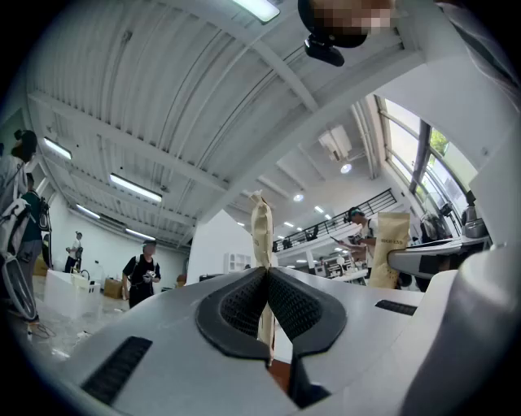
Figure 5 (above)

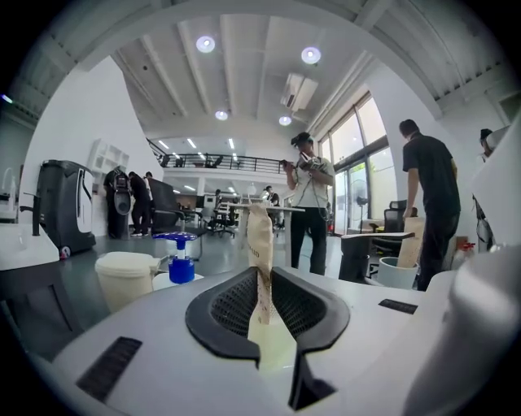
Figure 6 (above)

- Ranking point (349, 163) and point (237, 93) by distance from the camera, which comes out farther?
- point (237, 93)
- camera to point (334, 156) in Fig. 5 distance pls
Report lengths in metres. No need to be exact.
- roughly 4.2 m
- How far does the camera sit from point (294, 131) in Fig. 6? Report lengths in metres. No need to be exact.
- roughly 6.0 m
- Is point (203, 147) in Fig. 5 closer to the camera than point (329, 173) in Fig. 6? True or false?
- false
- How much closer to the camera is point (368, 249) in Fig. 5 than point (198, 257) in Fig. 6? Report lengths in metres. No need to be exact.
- 0.4 m
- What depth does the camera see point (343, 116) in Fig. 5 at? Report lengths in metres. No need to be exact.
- roughly 3.5 m
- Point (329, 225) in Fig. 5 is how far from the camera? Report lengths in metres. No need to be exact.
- roughly 6.3 m
